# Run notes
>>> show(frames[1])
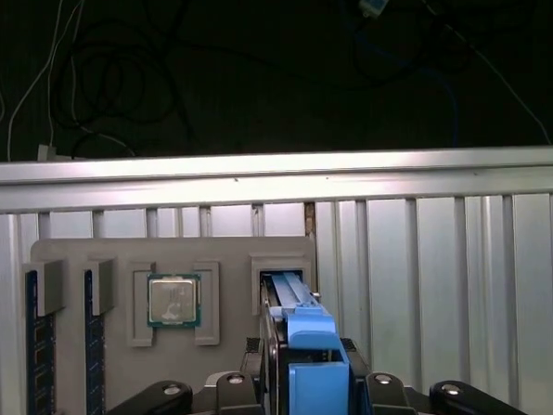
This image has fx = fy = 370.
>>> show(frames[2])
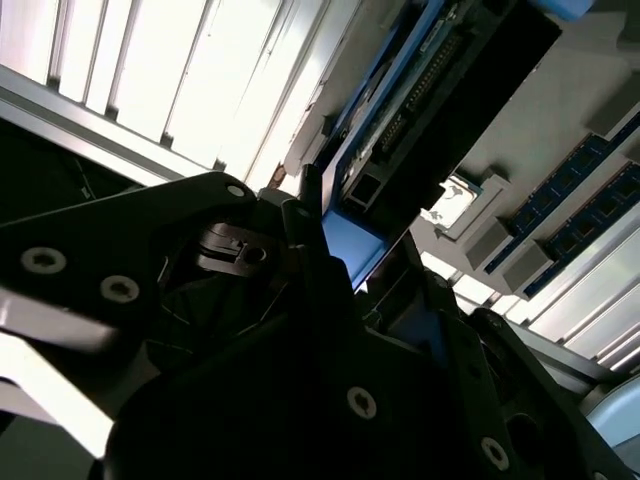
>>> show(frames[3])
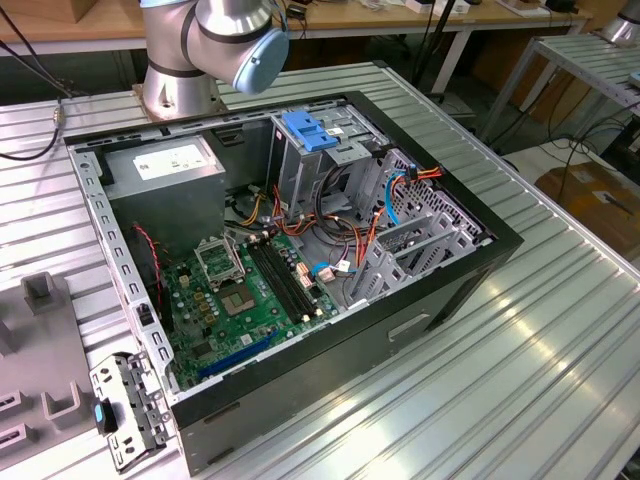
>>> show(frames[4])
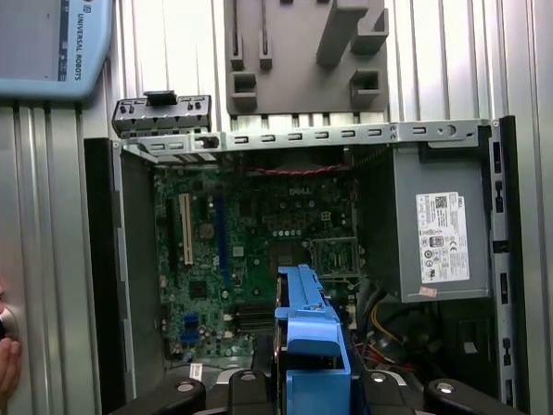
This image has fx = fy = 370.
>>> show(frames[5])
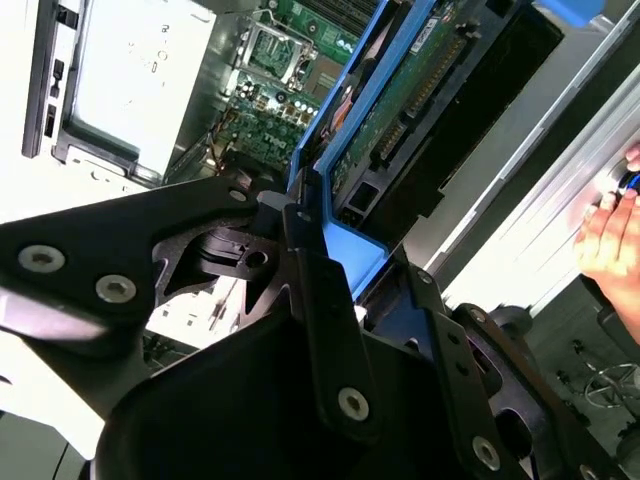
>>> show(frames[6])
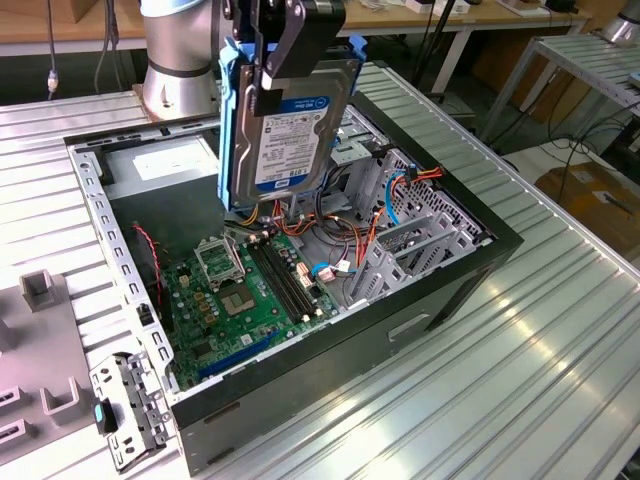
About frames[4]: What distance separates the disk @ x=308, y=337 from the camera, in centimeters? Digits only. 12.1
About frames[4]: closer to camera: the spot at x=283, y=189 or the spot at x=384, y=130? spot at x=384, y=130
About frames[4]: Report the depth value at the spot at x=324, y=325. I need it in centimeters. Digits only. 12.7
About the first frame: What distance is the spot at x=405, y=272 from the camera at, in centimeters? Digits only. 28.4
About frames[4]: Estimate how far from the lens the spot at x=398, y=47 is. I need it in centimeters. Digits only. 47.8
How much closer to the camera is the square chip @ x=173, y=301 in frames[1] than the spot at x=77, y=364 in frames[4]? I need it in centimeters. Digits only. 21.9
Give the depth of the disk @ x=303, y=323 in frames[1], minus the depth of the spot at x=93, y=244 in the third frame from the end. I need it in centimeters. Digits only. -17.2
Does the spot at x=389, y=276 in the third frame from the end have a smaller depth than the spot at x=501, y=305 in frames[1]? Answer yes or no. No.
